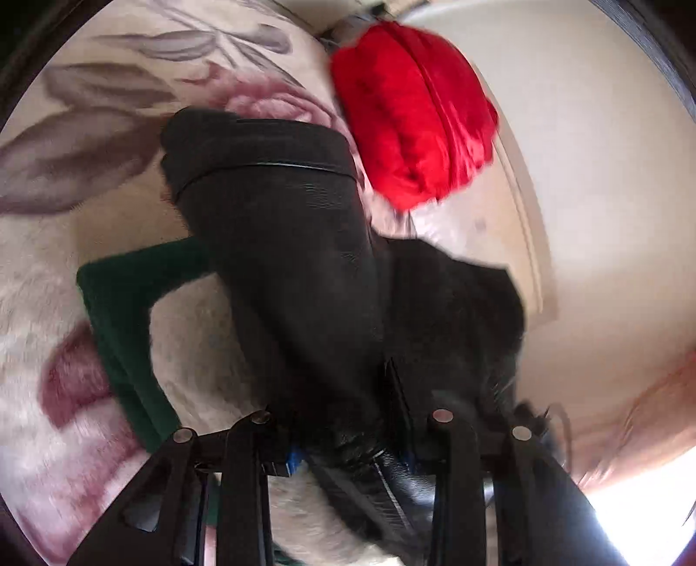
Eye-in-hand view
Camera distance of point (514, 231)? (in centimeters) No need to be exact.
96 centimeters from the camera.
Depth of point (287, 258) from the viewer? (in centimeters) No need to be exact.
It's about 9 centimeters away.
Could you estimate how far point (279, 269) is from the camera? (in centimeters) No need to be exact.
Around 9 centimeters.
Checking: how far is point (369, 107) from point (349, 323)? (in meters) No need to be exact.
Straight line: 0.64 meters.
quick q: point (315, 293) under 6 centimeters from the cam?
no
